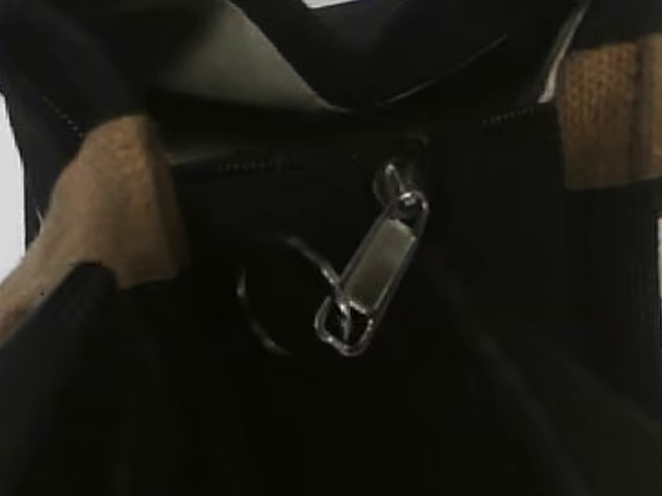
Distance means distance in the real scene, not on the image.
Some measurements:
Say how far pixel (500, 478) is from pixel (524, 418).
0.3 in
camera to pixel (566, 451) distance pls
3.1 in
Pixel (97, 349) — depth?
4.0 in
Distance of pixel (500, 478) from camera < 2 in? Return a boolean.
false
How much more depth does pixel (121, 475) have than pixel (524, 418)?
1.1 in
